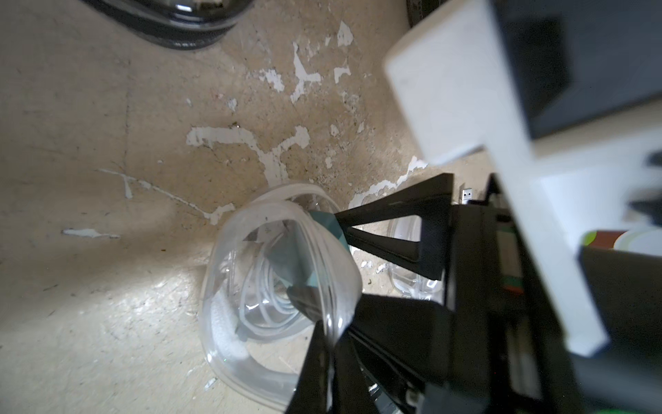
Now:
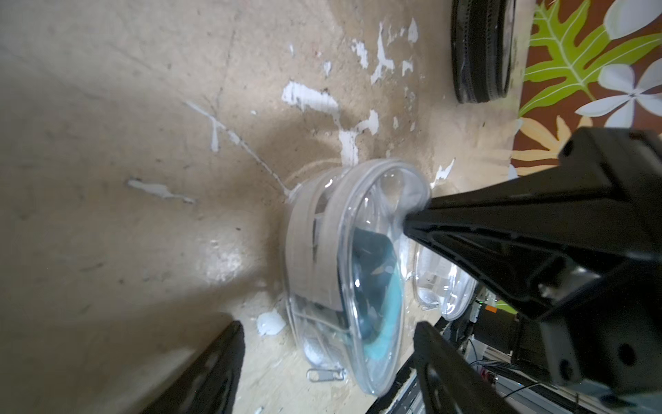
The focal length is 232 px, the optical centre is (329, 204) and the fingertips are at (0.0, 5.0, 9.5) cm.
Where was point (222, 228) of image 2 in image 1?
[148, 251]
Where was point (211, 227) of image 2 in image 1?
[138, 252]
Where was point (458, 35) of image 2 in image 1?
[414, 17]
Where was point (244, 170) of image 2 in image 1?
[159, 206]
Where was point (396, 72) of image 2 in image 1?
[325, 82]
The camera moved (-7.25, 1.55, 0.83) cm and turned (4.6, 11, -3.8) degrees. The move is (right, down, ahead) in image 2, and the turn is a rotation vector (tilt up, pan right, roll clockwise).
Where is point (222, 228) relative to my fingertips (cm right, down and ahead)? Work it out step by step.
Match in image 1: (148, 251)
Lens distortion: small
Without the rotation = (148, 251) rotated by (-4.6, -11, 3.8) degrees = (53, 266)
Disparity in x = 53 - 222 = -169 px
Pixels from centre = 53 - 329 = -276 px
Depth = (focal length * move right - pixels from centre * move ahead) / disparity = (232 * (-7.25) - (-276) * 0.83) / (-169) = (-1682 - (-229.08)) / (-169) = -1452.92 / (-169) = 8.6 cm
Right of the camera = (x - centre x) * depth / focal length = (222 - 329) * 8.6 / 232 = -4.0 cm
Down from the camera = (y - centre y) * depth / focal length = (228 - 204) * 8.6 / 232 = 0.9 cm
From the fingertips = (right, down, depth) - fingertips = (-4.0, 0.9, 8.6) - (0.0, 5.0, 9.5) = (-4.0, -4.1, -0.9) cm
Would closing now pinch that exact spot? no
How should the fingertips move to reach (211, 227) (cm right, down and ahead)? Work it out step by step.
Match in image 1: (138, 252)
Lens distortion: small
Without the rotation = (138, 252) rotated by (-4.6, -11, 3.8) degrees = (38, 267)
Disparity in x = 38 - 211 = -173 px
Pixels from centre = 38 - 329 = -291 px
Depth = (focal length * move right - pixels from centre * move ahead) / disparity = (232 * (-7.25) - (-291) * 0.83) / (-173) = (-1682 - (-241.53)) / (-173) = -1440.47 / (-173) = 8.3 cm
Right of the camera = (x - centre x) * depth / focal length = (211 - 329) * 8.3 / 232 = -4.2 cm
Down from the camera = (y - centre y) * depth / focal length = (227 - 204) * 8.3 / 232 = 0.8 cm
From the fingertips = (right, down, depth) - fingertips = (-4.2, 0.8, 8.3) - (0.0, 5.0, 9.5) = (-4.2, -4.2, -1.2) cm
Would closing now pinch that exact spot? no
